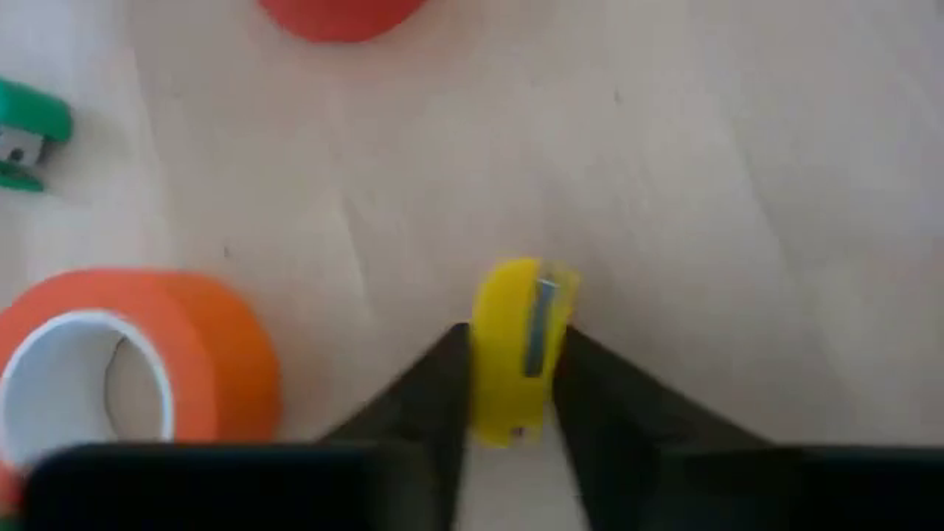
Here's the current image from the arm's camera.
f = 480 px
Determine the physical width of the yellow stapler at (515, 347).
About 18 mm, judging by the image.
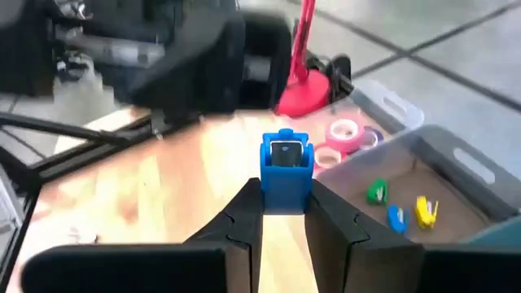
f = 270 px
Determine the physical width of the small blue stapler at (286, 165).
About 18 mm, judging by the image.
